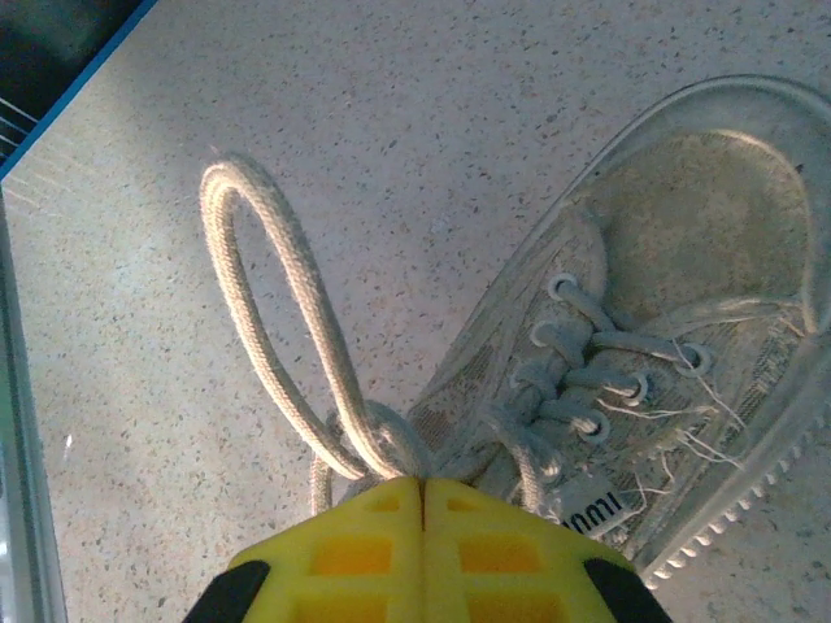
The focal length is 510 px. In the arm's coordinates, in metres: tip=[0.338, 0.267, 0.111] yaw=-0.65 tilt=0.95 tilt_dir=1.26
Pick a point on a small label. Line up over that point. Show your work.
Small label: at (590, 506)
Spot straight below the gripper: (547, 521)
Error right in the picture ≈ 0.023 m
Error up in the picture ≈ 0.001 m
Picture right, in the arm's axes = (cos(yaw), sin(yaw)) = (cos(-0.65), sin(-0.65)) = (0.796, -0.605)
Picture up, in the arm's axes = (-sin(yaw), cos(yaw)) = (0.605, 0.796)
Move = error right × picture right + error up × picture up = 0.023 × (0.796, -0.605) + 0.001 × (0.605, 0.796) = (0.019, -0.013) m
Target = tip + move = (0.338, 0.267) + (0.019, -0.013) = (0.357, 0.254) m
Distance to move = √(0.019² + (-0.013)²) = 0.023 m
Lined up before moving (within 0.02 m)? 0.023 ≥ 0.02, so no
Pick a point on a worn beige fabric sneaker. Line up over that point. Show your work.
Worn beige fabric sneaker: at (636, 379)
Spot straight below the gripper: (547, 521)
Error right in the picture ≈ 0.038 m
Error up in the picture ≈ 0.030 m
Picture right, in the arm's axes = (cos(yaw), sin(yaw)) = (cos(-0.65), sin(-0.65)) = (0.796, -0.605)
Picture up, in the arm's axes = (-sin(yaw), cos(yaw)) = (0.605, 0.796)
Move = error right × picture right + error up × picture up = 0.038 × (0.796, -0.605) + 0.030 × (0.605, 0.796) = (0.048, 0.001) m
Target = tip + move = (0.338, 0.267) + (0.048, 0.001) = (0.386, 0.268) m
Distance to move = √(0.048² + 0.001²) = 0.048 m
Lined up before moving (within 0.02 m)? 0.048 ≥ 0.02, so no
